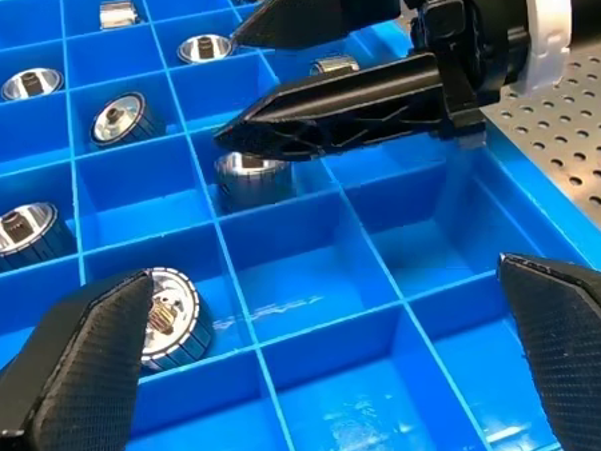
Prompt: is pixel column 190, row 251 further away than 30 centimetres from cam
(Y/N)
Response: N.

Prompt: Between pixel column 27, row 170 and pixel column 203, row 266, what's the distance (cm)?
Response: 9.1

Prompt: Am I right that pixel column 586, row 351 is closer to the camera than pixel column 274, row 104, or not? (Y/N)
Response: Y.

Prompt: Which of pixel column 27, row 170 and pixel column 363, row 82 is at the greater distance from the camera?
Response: pixel column 27, row 170

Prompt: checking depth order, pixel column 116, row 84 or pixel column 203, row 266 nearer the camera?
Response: pixel column 203, row 266

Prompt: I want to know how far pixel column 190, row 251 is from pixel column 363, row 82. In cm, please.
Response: 9.9

